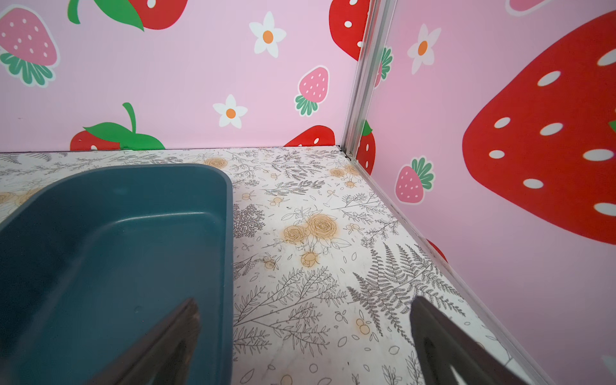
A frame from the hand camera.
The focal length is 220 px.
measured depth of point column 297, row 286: 8.7 in
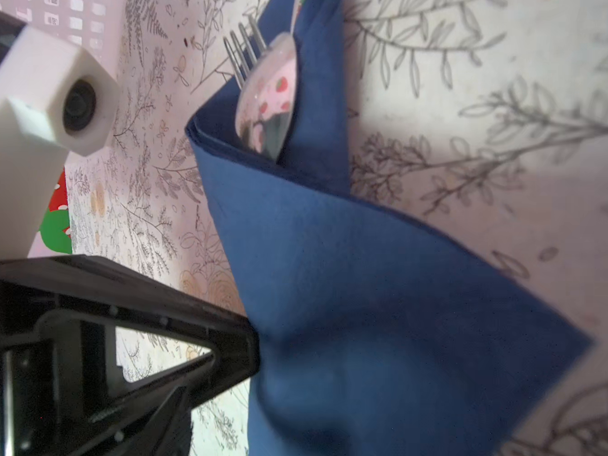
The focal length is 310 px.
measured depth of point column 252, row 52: 4.6 in
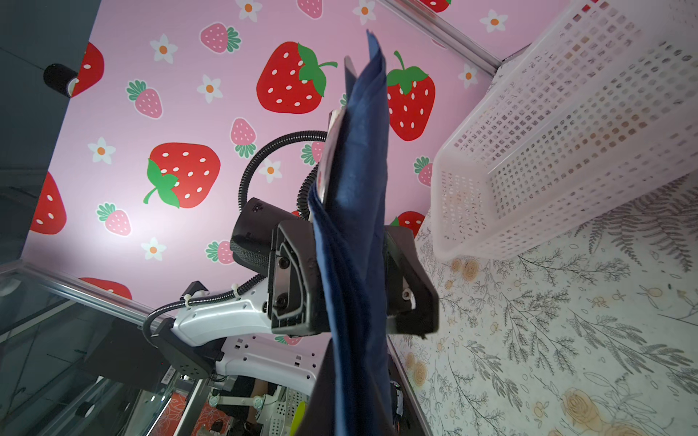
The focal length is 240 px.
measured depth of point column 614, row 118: 12.5 in
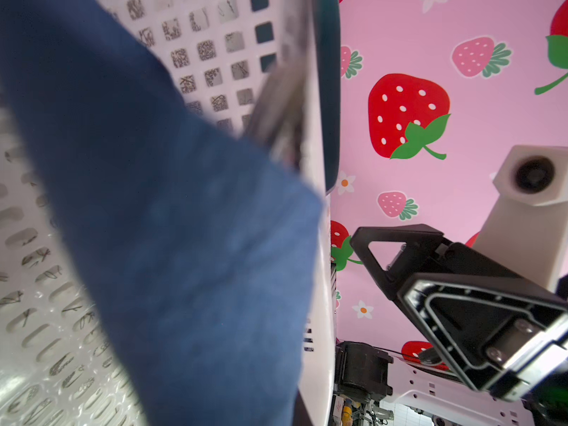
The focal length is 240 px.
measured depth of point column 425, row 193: 24.6 in
